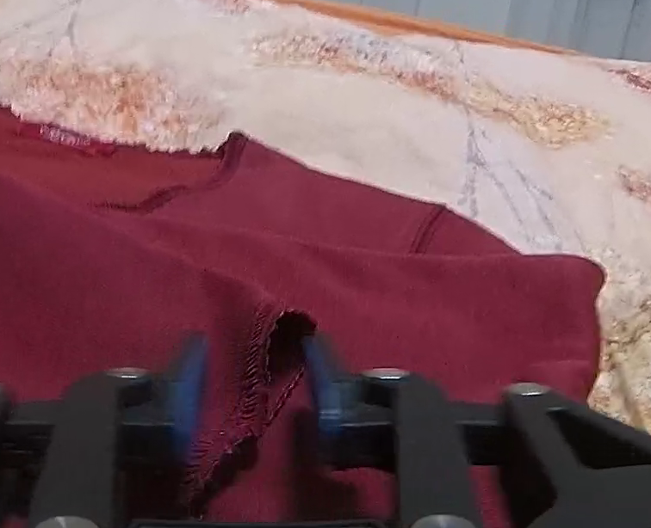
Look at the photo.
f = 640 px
Q1. Need depth of pixel [46, 336] from the camera. In cm, please. A rough figure will do. Format: JSON
A1. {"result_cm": 17}

Q2. How far is pixel [447, 123] from where the picture was taken? In cm, please. A rough figure will do. Format: JSON
A2. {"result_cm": 38}

Q3. What is the true 3D distance from pixel [317, 95] to pixel [423, 440]? In cm, please. A rough figure will do. Format: JSON
A3. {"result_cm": 34}

Q4. How far from pixel [447, 123] is pixel [46, 336]? In cm, please. A rough figure will do. Format: JSON
A4. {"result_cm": 28}

Q5. Give the 3D distance separating pixel [537, 152] and pixel [324, 105]. In cm, please. A rough figure will do. Format: JSON
A5. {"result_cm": 13}

Q6. Estimate how far from the lens pixel [333, 85] is. In cm, please. A rough figure will do. Format: JSON
A6. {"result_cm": 41}

Q7. pixel [423, 440] or pixel [317, 95] nearer to camera
Format: JSON
A7. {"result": "pixel [423, 440]"}

Q8. I'm checking: pixel [324, 105] further than 20 cm from the camera? Format: JSON
A8. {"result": true}

